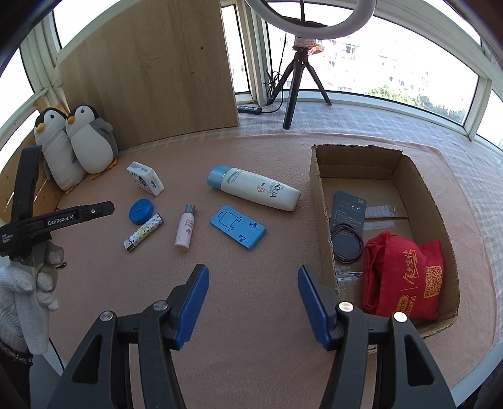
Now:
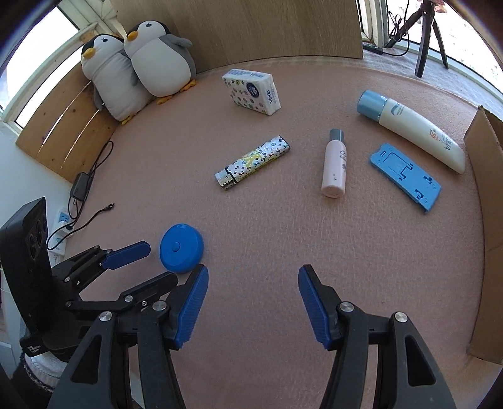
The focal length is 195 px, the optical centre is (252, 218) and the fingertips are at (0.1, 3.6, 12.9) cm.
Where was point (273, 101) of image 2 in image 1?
[156, 186]
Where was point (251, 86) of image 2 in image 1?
[140, 178]
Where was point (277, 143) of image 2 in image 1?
[155, 219]
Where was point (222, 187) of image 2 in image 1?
[127, 250]
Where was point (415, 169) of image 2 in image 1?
[243, 220]
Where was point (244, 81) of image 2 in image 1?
[137, 175]
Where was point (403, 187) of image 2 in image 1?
[230, 235]
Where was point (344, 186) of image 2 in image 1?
[187, 243]
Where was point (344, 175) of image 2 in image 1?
[188, 236]
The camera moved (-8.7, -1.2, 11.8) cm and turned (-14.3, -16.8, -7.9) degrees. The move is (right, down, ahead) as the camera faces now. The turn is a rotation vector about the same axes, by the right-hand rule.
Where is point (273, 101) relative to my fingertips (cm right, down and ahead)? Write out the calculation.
In image 1: (156, 186)
Lens distortion: too large to triangulate
Estimated depth ≈ 20.5 cm
Right of the camera ≈ 2.5 cm
Down from the camera ≈ -14.2 cm
From the fingertips = (right, down, depth) - fingertips = (2.5, -14.2, 20.5) - (0.1, 3.6, 12.9) = (2.4, -17.8, 7.6) cm
Between the fingers? no
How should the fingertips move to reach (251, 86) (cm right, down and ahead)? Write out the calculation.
In image 1: (140, 178)
Lens distortion: too large to triangulate
Estimated depth ≈ 18.6 cm
Right of the camera ≈ -0.1 cm
Down from the camera ≈ -15.2 cm
From the fingertips = (right, down, depth) - fingertips = (-0.1, -15.2, 18.6) - (0.1, 3.6, 12.9) = (-0.2, -18.8, 5.7) cm
Between the fingers? no
